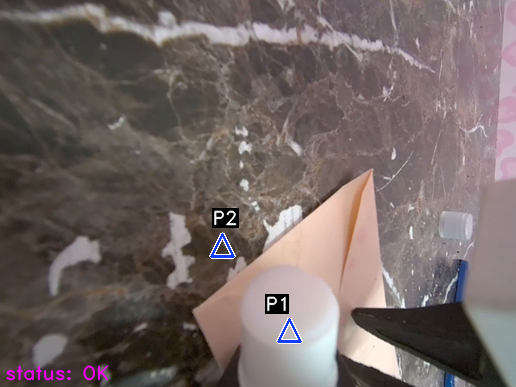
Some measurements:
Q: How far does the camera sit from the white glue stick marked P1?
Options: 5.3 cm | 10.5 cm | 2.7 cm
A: 5.3 cm
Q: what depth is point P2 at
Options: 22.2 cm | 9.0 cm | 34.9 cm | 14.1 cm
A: 9.0 cm
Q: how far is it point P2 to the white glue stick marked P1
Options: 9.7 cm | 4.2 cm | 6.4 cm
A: 4.2 cm
